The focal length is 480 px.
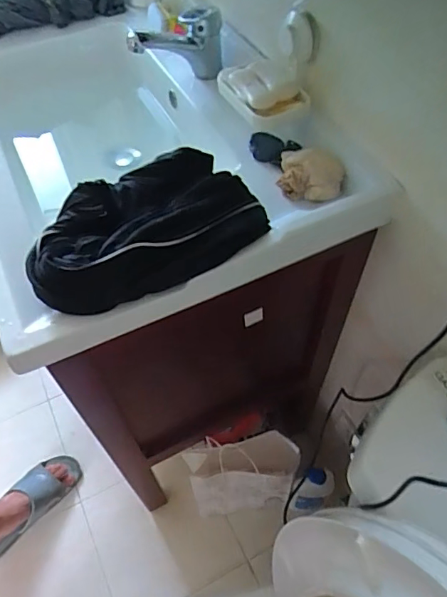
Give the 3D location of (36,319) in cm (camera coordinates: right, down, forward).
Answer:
(-18.9, 2.1, 48.1)

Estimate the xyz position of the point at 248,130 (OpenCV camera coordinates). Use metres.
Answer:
(0.034, -0.230, 0.654)

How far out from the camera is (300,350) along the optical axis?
0.870m

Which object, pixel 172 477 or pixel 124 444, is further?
pixel 172 477

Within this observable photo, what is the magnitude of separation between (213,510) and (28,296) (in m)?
0.796

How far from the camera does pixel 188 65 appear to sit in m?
0.765

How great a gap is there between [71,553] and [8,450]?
31.2 cm

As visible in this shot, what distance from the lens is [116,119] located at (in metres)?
1.035

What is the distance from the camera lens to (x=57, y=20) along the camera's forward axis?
867mm

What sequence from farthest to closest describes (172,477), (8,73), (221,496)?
(172,477), (221,496), (8,73)

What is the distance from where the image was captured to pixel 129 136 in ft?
3.532

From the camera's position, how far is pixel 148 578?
1.103 meters

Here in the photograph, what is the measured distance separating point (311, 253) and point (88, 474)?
0.915m

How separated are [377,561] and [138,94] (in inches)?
36.57

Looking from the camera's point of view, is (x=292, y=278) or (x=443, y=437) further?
(x=292, y=278)

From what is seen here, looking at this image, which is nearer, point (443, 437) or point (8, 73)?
point (443, 437)

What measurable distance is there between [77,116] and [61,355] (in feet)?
2.309

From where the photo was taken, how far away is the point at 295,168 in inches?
23.09

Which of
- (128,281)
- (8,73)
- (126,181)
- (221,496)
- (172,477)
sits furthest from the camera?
(172,477)

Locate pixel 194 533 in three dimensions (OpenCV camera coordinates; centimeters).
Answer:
(-6.8, 55.2, 112.1)

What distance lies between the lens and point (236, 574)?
107.8 centimetres

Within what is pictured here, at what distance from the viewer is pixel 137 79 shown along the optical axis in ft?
3.162

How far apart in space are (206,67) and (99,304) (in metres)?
0.486
